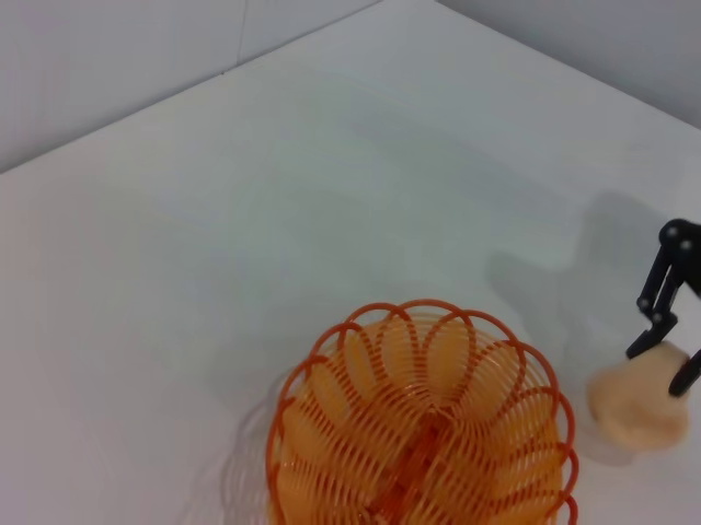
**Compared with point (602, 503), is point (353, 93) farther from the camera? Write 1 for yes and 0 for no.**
1

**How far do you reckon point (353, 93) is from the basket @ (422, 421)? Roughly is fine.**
35 centimetres

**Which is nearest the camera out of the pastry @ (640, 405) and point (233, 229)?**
The pastry @ (640, 405)

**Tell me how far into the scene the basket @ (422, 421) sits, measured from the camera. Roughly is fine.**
35 centimetres

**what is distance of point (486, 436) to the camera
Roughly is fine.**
36 centimetres

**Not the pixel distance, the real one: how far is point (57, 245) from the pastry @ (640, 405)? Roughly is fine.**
34 centimetres

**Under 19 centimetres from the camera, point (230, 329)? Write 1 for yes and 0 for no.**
0

